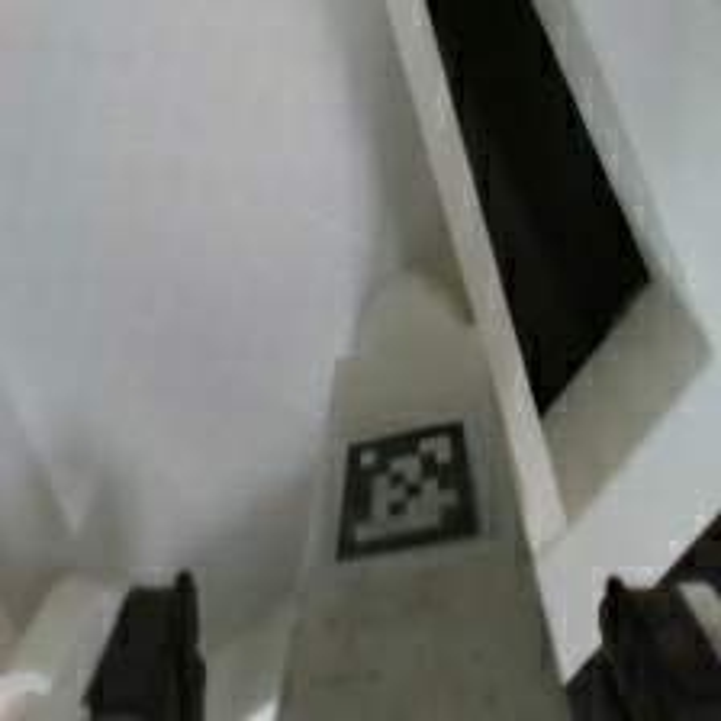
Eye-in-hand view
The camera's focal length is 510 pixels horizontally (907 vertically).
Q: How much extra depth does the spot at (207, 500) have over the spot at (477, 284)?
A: approximately 3.3 centimeters
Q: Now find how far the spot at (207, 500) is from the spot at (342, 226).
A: approximately 6.2 centimeters
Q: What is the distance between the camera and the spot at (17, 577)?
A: approximately 15.7 centimeters
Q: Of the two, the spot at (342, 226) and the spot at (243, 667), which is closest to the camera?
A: the spot at (342, 226)
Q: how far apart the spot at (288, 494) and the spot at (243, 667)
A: approximately 3.7 centimeters
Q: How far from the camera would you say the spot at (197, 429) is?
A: approximately 14.6 centimeters
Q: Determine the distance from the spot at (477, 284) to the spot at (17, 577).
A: approximately 14.8 centimeters
